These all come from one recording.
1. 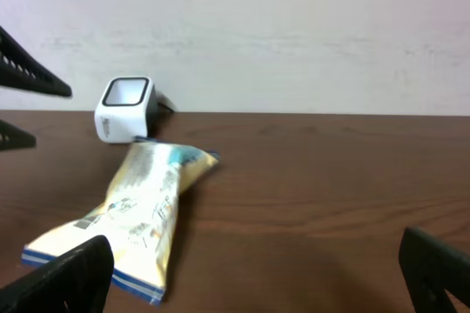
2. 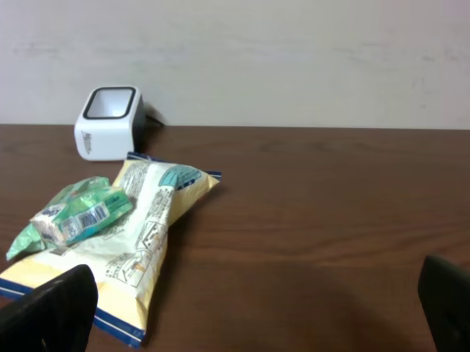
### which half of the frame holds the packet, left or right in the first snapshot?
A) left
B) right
A

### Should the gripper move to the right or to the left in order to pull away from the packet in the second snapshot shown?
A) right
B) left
A

